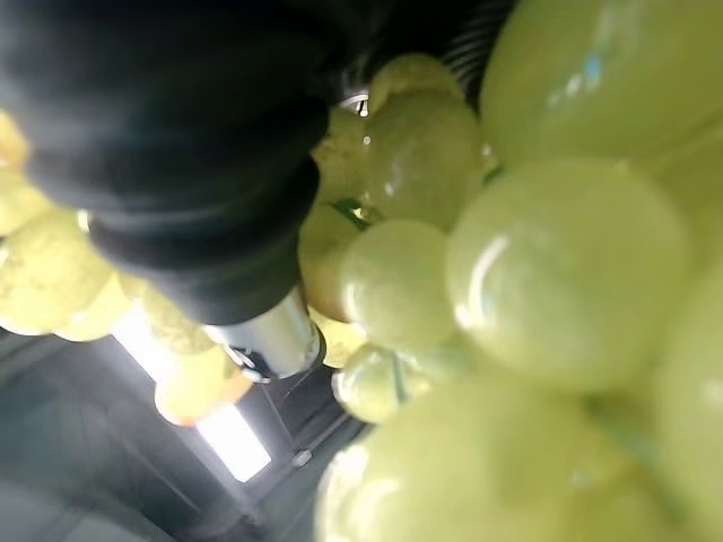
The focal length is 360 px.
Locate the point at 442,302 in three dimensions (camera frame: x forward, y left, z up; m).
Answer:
(0.064, -0.017, -0.002)

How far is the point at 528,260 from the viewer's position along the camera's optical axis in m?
0.05

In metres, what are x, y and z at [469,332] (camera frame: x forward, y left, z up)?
(0.061, -0.021, -0.008)

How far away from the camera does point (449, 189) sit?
7.5 centimetres

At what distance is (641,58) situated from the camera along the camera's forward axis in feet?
0.16

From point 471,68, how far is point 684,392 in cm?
8.3

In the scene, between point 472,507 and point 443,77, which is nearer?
point 472,507

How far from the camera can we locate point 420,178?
0.247 ft

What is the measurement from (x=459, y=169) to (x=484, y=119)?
0.42 inches

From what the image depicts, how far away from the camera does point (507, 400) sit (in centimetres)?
5.8

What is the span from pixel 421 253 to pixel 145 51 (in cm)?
4.9

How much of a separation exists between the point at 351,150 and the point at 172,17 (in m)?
0.05

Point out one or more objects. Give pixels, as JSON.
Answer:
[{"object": "green grapes", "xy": [530, 282]}]

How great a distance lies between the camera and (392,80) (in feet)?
0.27

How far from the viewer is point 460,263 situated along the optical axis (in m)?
0.06

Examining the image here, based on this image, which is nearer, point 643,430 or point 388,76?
point 643,430

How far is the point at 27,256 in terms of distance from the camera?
96 mm

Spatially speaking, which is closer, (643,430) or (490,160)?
(643,430)
